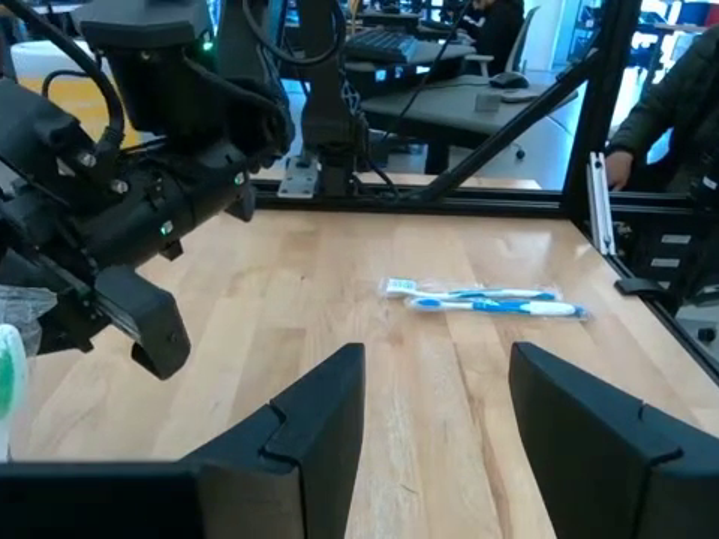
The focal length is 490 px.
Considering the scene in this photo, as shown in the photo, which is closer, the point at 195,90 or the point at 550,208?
the point at 195,90

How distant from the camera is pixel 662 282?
76.6 centimetres

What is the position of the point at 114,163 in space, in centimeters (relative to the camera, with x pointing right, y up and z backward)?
(-11.8, 5.1, -24.1)

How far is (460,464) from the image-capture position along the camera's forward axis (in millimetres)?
336

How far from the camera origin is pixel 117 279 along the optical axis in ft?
0.712

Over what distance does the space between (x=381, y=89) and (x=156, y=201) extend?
38.89 inches

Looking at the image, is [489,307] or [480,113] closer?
[489,307]

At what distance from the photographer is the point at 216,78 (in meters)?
0.272

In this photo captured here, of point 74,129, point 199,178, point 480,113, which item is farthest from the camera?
point 480,113

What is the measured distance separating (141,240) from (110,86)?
77 mm

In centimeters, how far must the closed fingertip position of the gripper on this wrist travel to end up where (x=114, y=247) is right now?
20.0

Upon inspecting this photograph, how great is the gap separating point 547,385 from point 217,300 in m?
0.462

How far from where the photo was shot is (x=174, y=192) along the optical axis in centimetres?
27.5

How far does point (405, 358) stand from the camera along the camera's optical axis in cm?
43.5

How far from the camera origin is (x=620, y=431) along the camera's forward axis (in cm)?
6.3

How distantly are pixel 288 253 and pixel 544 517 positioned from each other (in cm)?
40.3

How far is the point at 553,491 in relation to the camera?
82 mm

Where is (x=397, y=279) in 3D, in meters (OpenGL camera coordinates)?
(0.045, -0.011, -0.555)

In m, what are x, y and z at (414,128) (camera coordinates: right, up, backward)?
(0.117, 0.300, -1.025)

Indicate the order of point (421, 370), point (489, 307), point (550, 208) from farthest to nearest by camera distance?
point (550, 208), point (489, 307), point (421, 370)

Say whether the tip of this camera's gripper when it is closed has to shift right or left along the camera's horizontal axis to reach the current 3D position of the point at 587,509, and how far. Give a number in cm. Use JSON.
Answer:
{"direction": "right", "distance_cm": 1.7}

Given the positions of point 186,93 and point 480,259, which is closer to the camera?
point 186,93

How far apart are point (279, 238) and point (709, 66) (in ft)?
3.712

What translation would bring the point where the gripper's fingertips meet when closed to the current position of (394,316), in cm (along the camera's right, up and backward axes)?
(1.9, -2.8, -38.2)

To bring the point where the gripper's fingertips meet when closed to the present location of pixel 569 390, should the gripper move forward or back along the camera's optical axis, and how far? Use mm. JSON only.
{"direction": "back", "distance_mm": 31}

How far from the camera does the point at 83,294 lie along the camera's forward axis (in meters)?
0.229

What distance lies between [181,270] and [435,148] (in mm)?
680
